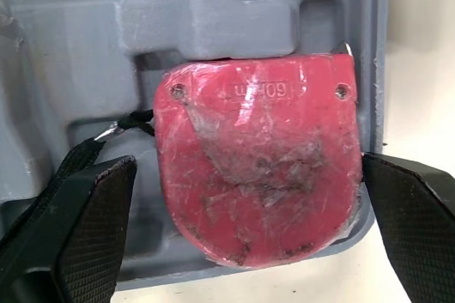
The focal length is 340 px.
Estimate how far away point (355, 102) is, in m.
0.10
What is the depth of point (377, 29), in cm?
9.3
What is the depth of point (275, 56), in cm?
9.5
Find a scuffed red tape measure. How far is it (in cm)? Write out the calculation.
Location: (257, 134)
Edge pixels: (252, 60), (266, 266)
Size in the image = √((266 - 252)² + (266 - 60)²) = 206 px
Real size ≈ 5.5 cm
Distance from the camera = focal length × real size / size in the image = 340 × 5.5 / 206 = 9.1 cm
